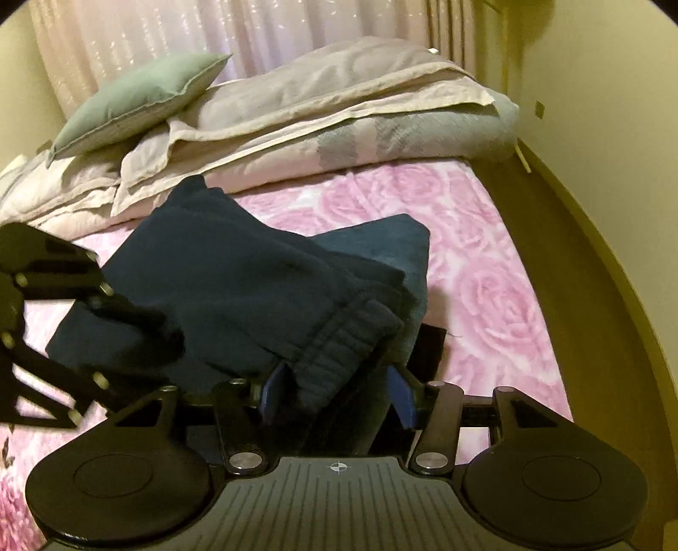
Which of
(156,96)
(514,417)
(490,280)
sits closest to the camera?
(514,417)

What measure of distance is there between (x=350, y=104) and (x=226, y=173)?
264 millimetres

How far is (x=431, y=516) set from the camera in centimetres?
4.1

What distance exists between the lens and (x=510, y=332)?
0.998 ft

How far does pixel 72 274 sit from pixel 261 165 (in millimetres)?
449

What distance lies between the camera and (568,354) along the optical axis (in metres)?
0.859

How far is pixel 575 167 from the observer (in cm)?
111.7

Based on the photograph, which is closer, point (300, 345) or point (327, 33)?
point (300, 345)

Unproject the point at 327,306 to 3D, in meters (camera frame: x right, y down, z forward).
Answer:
(-0.004, 0.007, 0.150)

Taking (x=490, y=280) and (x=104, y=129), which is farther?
(x=104, y=129)

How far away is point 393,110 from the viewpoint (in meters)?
0.500

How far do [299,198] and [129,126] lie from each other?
1.440ft

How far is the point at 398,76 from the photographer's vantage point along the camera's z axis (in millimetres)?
479

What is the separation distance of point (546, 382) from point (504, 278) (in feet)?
0.478

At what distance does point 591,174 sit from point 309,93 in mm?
1305

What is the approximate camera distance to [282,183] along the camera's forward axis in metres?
0.590

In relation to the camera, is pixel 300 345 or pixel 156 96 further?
pixel 156 96

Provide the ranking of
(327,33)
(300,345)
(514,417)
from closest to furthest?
(514,417) → (300,345) → (327,33)

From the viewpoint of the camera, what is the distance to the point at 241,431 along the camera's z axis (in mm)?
67

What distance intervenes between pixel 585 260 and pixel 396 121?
1.144m

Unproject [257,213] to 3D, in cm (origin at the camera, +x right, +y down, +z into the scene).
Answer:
(-13.9, -13.9, 53.7)

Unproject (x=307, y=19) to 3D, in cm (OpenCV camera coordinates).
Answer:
(-14.9, -142.1, 119.3)

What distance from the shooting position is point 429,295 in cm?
35.5
